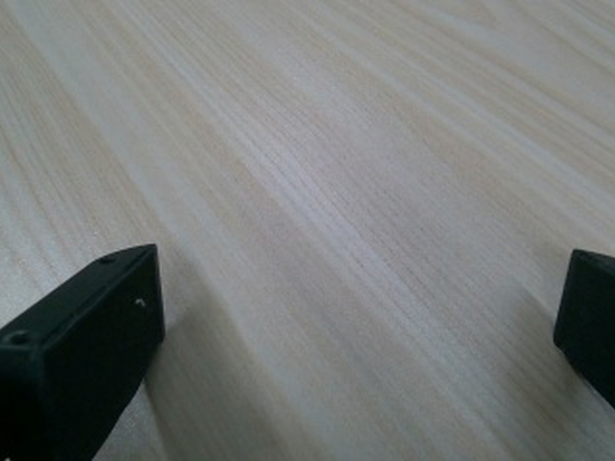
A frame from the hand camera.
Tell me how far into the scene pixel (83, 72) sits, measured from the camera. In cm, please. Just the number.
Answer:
14.0
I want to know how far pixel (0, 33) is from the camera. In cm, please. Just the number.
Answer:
15.0
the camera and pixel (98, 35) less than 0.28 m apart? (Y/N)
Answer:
Y
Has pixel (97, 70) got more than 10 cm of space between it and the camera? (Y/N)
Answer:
Y
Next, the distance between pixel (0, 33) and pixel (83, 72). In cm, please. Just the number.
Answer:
4.0
